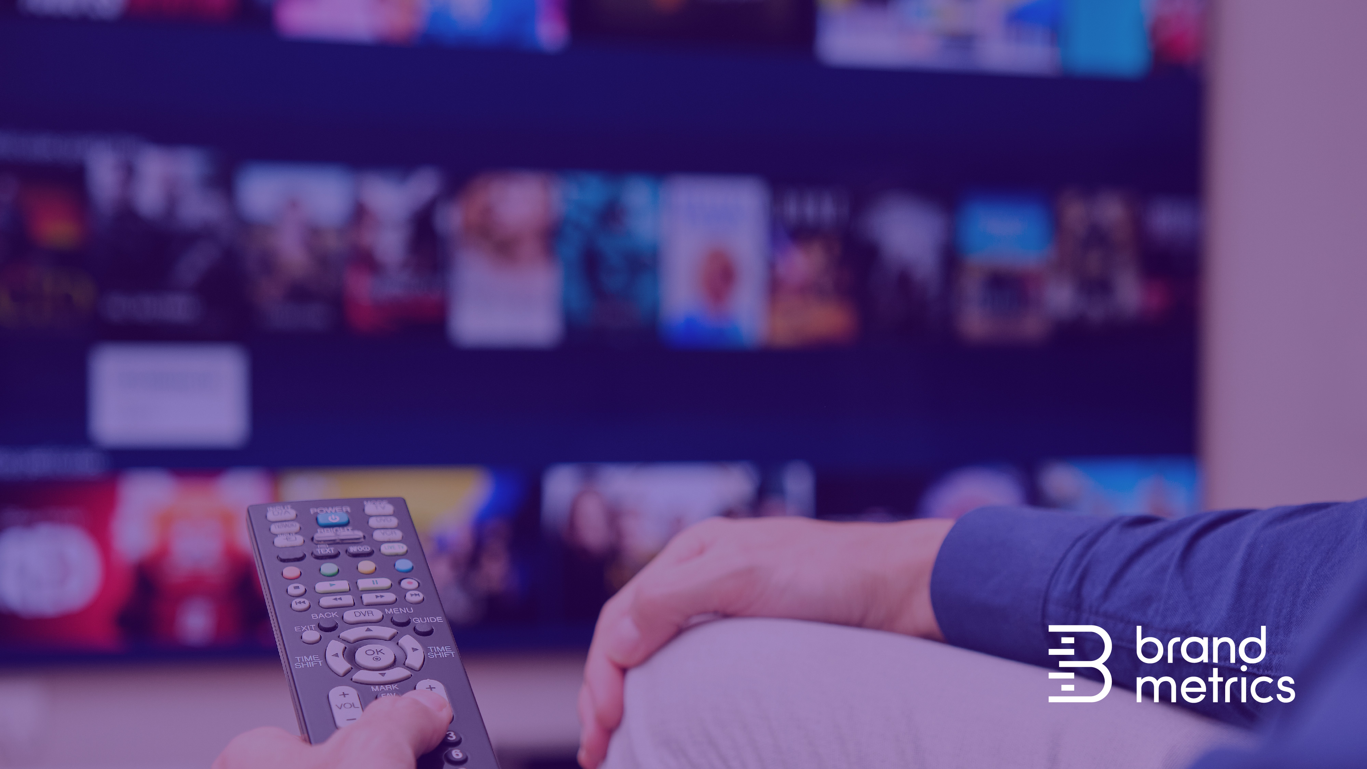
Determine the distance from the spot at (376, 592) to the tv remote control at (360, 617). (Unit: inches)

Roughly 0.6 inches.

The tv remote control is how far from the camera? (Unit: inches)

Roughly 19.0 inches.

Give an estimate of the distance between the spot at (1293, 613) and the spot at (835, 561). (Unit: inches)

Roughly 6.2 inches.

distance from camera to the spot at (620, 646)? (Unit: inches)

Roughly 20.4 inches.

In this picture, how far from the camera is the spot at (376, 592)? (Unit: inches)

Roughly 19.5 inches.

